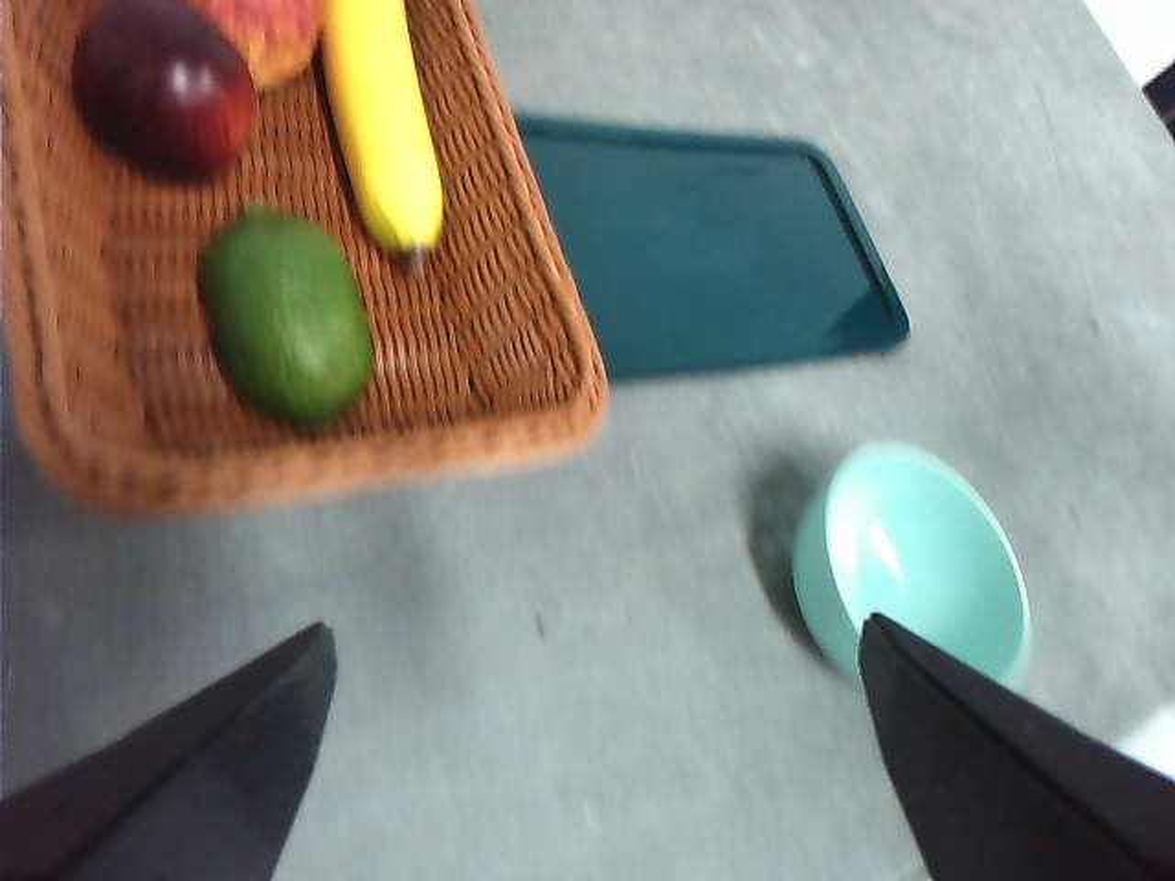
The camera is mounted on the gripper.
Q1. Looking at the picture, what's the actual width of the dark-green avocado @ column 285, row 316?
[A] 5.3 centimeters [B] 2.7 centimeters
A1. A

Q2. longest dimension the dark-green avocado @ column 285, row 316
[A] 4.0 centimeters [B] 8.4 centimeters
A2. B

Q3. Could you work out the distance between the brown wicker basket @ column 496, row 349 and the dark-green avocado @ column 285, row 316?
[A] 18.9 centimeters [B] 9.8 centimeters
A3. B

